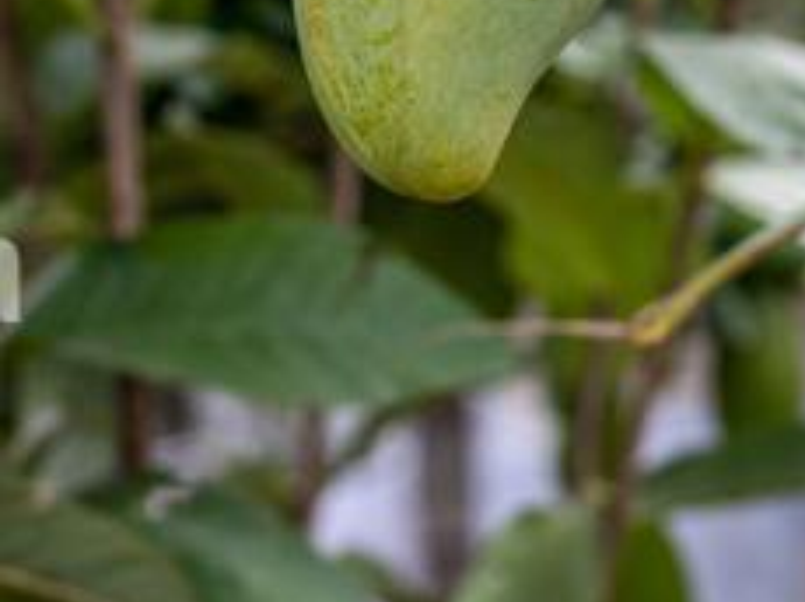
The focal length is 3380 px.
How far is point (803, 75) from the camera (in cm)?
92.6
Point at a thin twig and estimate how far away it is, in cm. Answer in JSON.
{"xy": [117, 19], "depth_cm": 98.8}
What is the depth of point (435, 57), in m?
0.607
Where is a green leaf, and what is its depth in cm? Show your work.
Pixel: (264, 316)
Edge pixels: (47, 292), (505, 351)
Size in pixels = sqrt((505 - 47)^2 + (351 - 292)^2) = 462 px
Actual size ≈ 12.9 cm
Distance from the camera = focal length * actual size / size in pixels = 3380 * 12.9 / 462 = 94.4 cm
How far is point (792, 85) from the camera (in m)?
0.923
